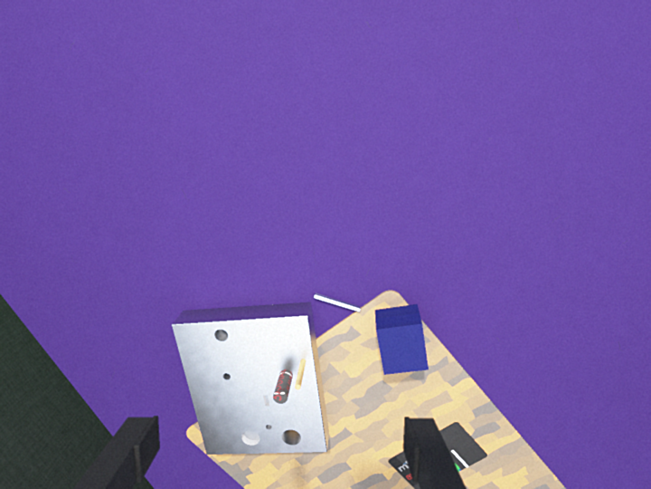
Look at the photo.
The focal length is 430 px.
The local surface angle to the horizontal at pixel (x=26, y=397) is 90 degrees.
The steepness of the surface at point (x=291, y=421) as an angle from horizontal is 0 degrees.
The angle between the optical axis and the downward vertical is 21 degrees.
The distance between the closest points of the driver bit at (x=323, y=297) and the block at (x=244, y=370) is 0.6 cm.
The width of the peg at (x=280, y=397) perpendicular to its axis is 1.3 cm.
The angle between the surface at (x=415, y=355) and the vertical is 90 degrees.
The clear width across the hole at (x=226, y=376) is 0.7 cm.
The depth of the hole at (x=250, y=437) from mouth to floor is 0.6 cm.
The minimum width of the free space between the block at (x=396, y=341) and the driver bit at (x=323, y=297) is 1.3 cm.
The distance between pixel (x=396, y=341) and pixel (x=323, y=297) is 7.3 cm.
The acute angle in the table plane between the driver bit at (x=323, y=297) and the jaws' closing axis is 16 degrees.
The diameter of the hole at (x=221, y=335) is 1.3 cm.
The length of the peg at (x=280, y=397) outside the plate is 2.9 cm.
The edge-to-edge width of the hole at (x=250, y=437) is 1.8 cm.
